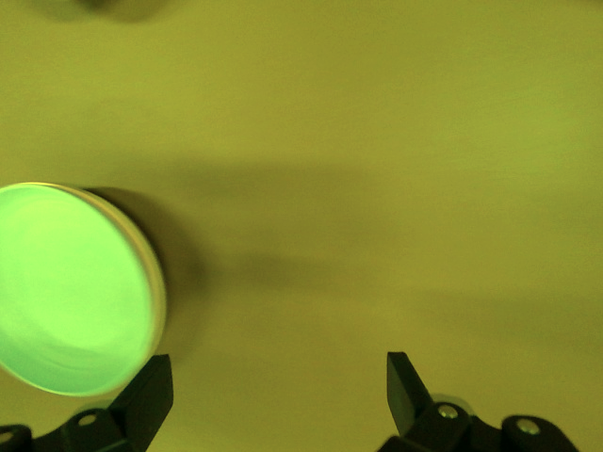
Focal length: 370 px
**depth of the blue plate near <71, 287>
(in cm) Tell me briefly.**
Close to 34.5cm.

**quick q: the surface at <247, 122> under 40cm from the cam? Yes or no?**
Yes

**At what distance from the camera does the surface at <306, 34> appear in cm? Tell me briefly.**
Approximately 28.6cm.

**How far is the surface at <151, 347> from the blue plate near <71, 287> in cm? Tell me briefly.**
Roughly 9.9cm in a straight line.

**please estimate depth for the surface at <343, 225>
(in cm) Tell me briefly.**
I'd say 30.9cm.

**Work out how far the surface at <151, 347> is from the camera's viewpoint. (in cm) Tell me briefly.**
It's about 33.1cm away.

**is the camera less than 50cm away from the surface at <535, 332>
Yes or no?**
Yes

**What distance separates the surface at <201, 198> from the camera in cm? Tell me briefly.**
I'd say 32.6cm.

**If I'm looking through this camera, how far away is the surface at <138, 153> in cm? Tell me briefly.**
About 32.7cm.

